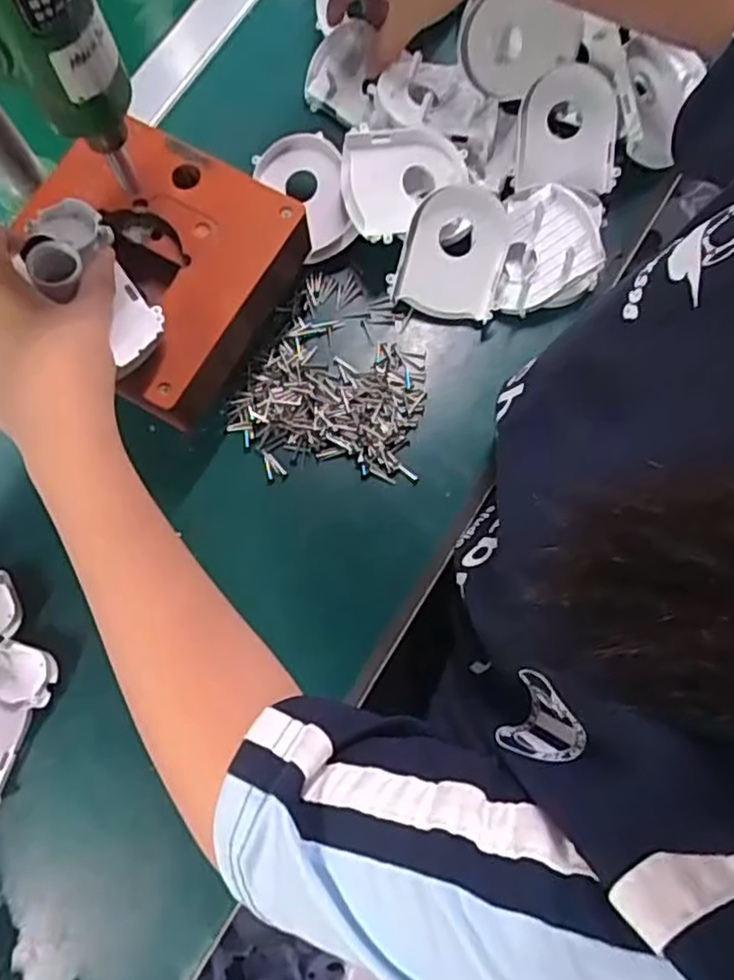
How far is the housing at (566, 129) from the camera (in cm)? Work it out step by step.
Edges: (575, 62), (575, 189)
Actual size ~ 8.7 cm
Apparent size = 189 - 62 = 127 px
Focal length ~ 700 px
Depth = focal length * actual size / apparent size = 700 * 8.7 / 127 = 48.0 cm
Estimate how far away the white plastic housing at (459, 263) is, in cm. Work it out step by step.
Edges: (472, 184), (440, 320)
Actual size ~ 9.0 cm
Apparent size = sqrt((472 - 440)**2 + (320 - 184)**2) = 140 px
Depth = focal length * actual size / apparent size = 700 * 9.0 / 140 = 45.0 cm
